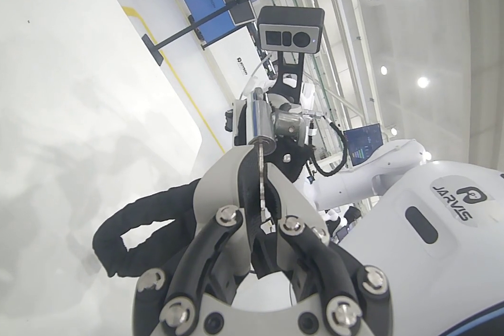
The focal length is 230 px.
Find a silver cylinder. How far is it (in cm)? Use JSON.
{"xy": [260, 128], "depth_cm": 15.2}
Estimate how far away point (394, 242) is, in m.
0.346
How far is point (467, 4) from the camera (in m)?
3.147
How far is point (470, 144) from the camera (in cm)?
436.8
